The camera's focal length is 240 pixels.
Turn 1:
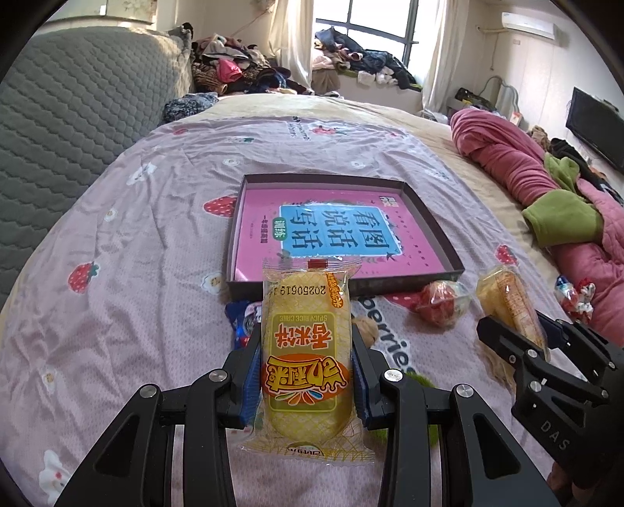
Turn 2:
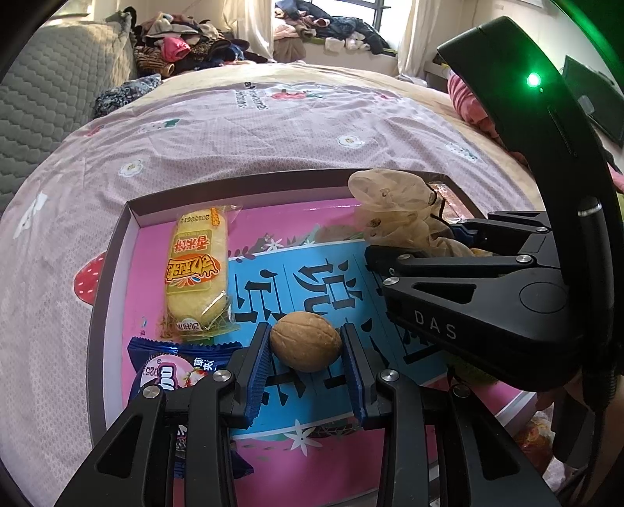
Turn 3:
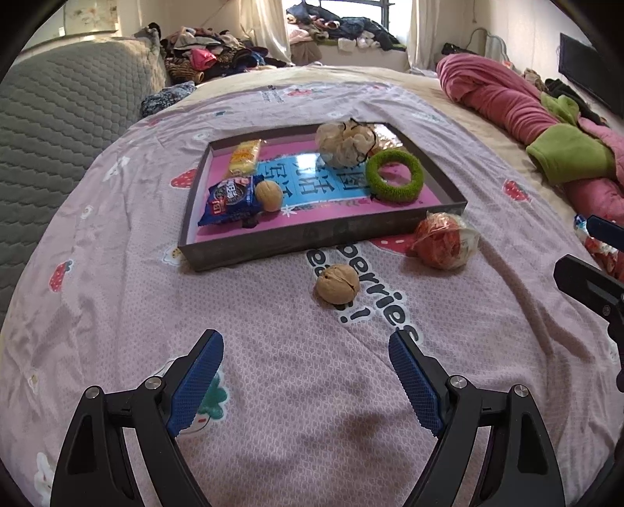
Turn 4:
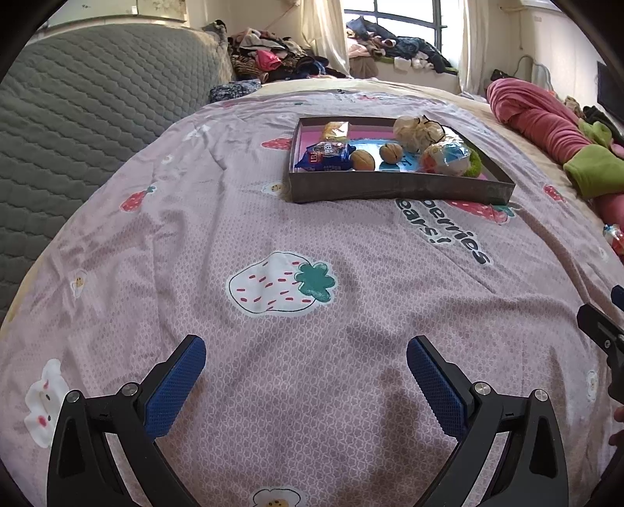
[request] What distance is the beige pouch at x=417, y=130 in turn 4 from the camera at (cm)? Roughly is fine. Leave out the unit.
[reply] 30
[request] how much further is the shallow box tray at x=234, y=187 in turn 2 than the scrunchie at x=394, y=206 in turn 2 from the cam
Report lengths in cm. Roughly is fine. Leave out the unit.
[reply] 4
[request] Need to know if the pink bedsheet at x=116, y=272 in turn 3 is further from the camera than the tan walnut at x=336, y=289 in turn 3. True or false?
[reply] true
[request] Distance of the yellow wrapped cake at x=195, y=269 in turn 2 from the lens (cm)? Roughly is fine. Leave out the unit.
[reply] 12
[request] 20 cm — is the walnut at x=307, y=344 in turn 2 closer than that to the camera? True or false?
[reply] true
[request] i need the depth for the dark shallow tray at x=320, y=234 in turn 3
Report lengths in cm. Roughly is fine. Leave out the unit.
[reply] 21
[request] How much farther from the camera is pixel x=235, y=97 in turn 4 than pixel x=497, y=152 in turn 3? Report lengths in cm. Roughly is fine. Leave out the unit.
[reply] 54
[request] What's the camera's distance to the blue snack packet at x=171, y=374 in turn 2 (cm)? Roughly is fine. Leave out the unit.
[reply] 9
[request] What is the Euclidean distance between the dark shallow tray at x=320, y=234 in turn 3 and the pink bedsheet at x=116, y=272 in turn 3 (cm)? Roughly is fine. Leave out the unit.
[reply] 23
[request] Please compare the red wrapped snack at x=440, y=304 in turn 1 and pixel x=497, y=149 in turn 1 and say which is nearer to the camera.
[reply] red wrapped snack at x=440, y=304 in turn 1
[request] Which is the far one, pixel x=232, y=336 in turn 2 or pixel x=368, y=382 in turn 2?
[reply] pixel x=232, y=336 in turn 2
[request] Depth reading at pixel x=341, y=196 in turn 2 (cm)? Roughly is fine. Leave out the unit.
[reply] 20
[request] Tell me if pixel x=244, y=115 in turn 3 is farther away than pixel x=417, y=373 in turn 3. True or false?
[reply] true
